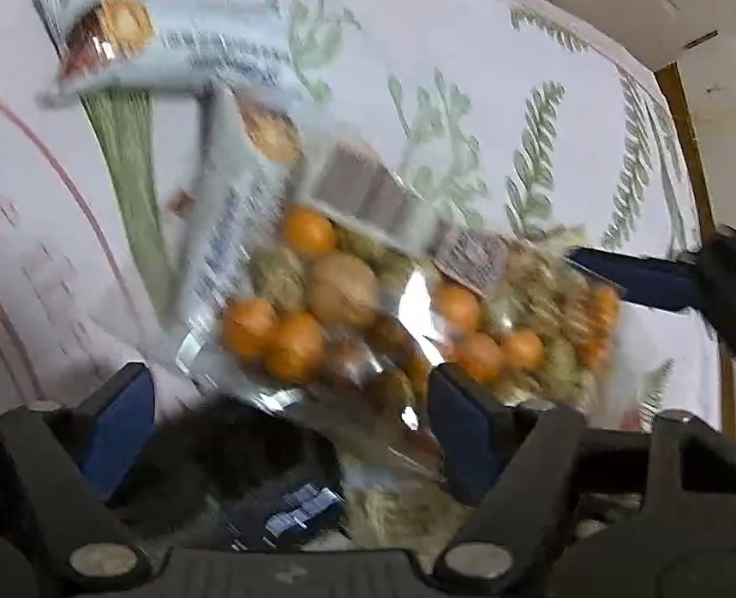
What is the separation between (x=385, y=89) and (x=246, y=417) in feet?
0.539

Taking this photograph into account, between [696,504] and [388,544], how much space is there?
0.155m

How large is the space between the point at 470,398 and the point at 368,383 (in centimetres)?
6.7

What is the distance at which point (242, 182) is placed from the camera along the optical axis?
0.191 metres

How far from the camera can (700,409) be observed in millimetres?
410

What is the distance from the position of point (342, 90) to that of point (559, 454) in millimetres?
208

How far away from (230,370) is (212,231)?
42 millimetres

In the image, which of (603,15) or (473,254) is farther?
(603,15)

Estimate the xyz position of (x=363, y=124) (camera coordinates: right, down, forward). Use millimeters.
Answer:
(-1, -74, 265)

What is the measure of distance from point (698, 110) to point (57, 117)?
1784 mm

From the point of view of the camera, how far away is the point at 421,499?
0.211m

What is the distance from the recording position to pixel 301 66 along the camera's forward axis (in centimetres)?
25.1

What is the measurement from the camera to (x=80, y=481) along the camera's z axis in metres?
0.078

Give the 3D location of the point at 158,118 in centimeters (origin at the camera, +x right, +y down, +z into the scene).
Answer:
(-7.1, -6.1, 20.4)

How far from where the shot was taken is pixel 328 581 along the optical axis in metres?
0.061

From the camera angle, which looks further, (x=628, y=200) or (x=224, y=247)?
(x=628, y=200)

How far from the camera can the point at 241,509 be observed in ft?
0.590

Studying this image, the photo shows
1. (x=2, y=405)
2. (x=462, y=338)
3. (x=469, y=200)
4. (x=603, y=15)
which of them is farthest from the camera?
(x=603, y=15)

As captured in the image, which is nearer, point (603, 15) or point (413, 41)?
point (413, 41)

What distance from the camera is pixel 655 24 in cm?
145.3

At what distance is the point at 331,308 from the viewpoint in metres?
0.181

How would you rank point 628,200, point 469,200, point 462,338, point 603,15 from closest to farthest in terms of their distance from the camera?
point 462,338, point 469,200, point 628,200, point 603,15

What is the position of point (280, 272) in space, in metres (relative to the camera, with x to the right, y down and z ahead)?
(-0.025, -0.008, 0.182)
